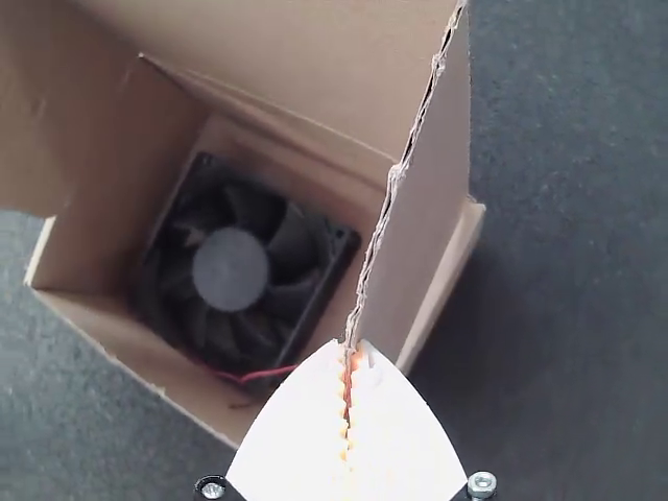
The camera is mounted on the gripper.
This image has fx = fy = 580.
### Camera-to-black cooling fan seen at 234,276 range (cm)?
29.3 cm

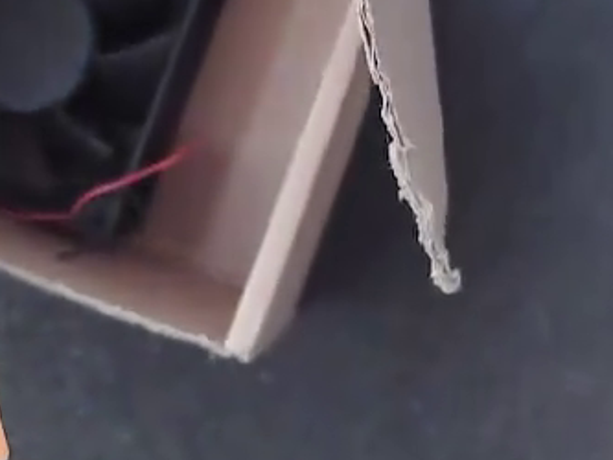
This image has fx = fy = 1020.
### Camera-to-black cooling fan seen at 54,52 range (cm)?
29.4 cm

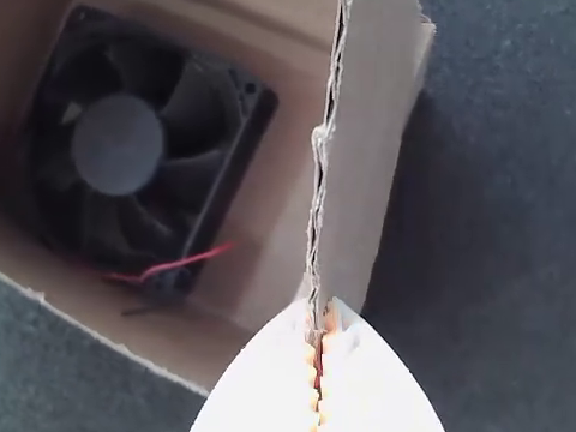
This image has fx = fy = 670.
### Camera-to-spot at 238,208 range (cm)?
27.8 cm

